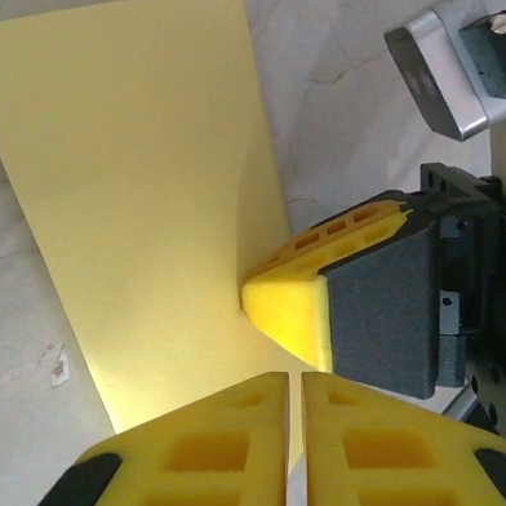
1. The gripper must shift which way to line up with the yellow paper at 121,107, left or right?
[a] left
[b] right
a
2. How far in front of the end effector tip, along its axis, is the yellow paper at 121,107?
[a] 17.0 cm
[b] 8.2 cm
b
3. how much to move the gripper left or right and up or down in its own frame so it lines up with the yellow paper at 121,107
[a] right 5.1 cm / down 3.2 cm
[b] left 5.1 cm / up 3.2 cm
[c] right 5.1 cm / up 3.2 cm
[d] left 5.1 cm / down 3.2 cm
b
